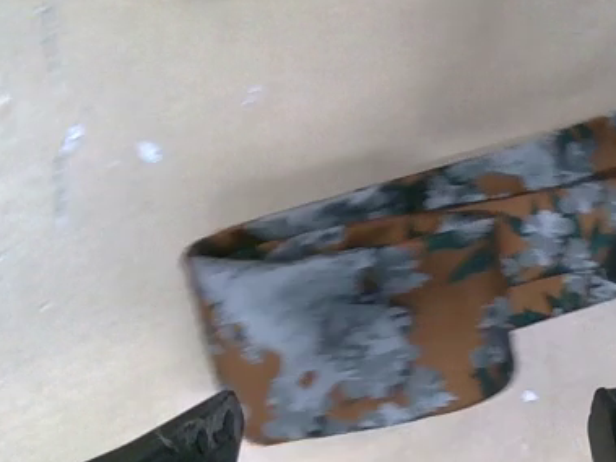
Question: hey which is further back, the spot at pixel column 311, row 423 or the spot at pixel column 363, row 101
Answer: the spot at pixel column 363, row 101

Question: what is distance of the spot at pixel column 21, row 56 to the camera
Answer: 9in

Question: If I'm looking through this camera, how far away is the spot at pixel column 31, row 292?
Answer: 9in

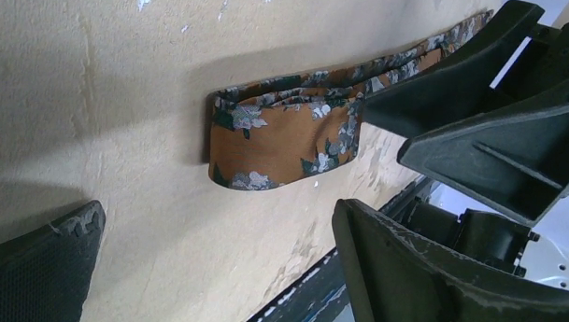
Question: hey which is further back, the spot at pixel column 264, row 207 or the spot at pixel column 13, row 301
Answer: the spot at pixel column 264, row 207

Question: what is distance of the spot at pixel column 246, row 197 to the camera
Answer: 9in

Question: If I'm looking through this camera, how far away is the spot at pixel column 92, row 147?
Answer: 5in

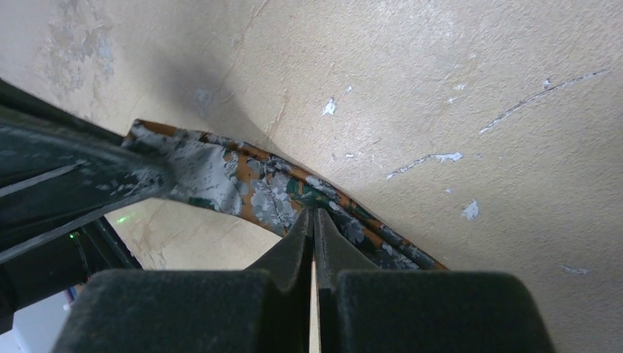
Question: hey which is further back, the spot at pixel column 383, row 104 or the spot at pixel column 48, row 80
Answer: the spot at pixel column 48, row 80

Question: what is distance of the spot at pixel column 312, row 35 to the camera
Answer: 5in

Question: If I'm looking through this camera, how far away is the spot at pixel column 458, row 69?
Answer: 4in

